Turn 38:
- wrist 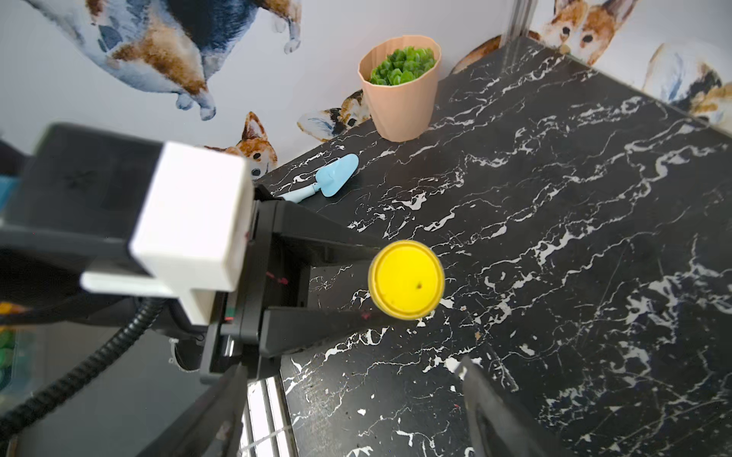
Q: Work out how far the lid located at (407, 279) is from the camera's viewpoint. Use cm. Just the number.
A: 11.4
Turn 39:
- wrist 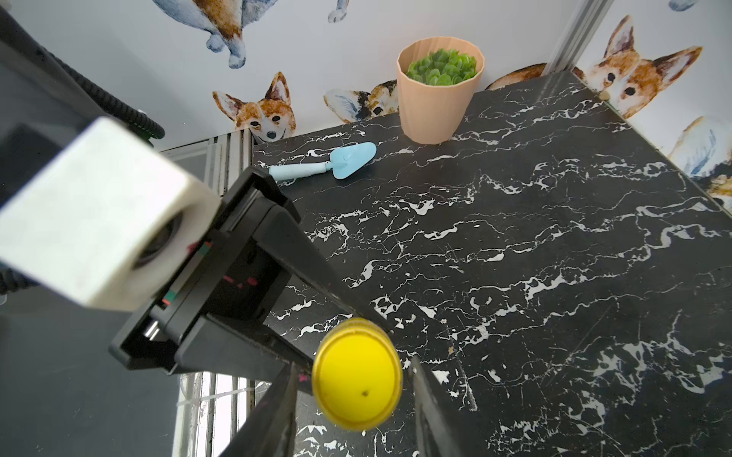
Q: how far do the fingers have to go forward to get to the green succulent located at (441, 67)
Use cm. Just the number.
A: 39.7
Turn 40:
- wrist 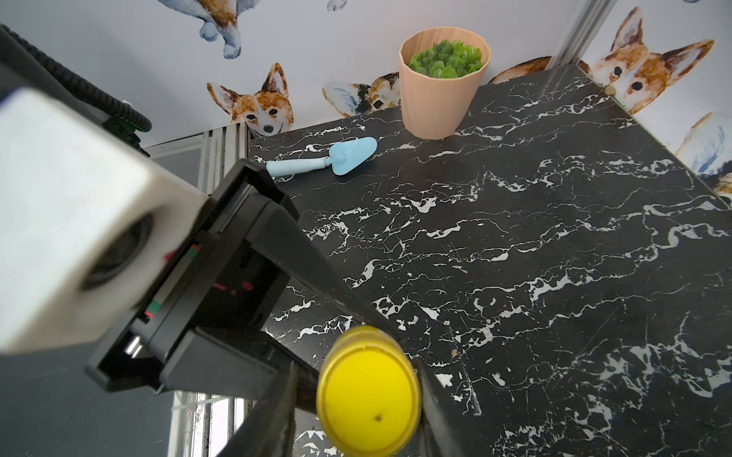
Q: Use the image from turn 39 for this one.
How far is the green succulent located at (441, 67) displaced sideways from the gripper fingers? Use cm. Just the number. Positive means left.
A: -12.8
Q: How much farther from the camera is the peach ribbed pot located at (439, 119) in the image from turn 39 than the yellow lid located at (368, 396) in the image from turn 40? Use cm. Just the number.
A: 34.4
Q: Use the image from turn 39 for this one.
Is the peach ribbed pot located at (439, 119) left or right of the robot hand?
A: right
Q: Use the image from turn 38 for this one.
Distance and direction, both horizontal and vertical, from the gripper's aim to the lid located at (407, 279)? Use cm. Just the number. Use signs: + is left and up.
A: [-2.2, 1.9]
